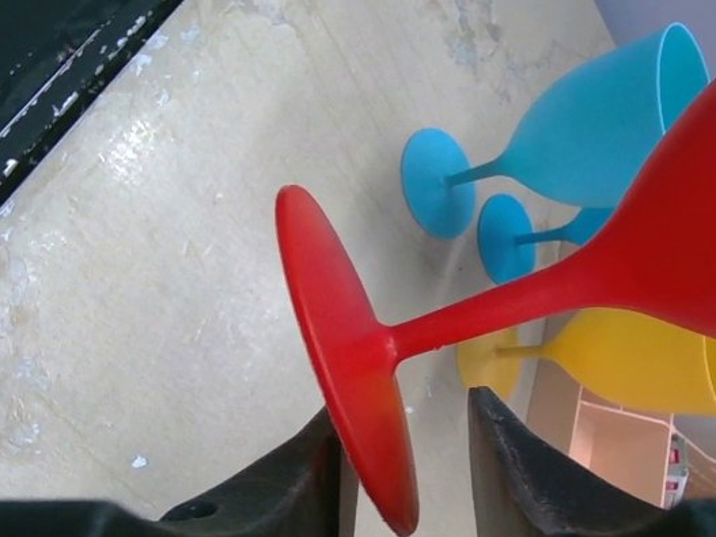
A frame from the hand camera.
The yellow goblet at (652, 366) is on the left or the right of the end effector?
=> right
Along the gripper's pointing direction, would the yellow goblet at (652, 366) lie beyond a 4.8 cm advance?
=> yes
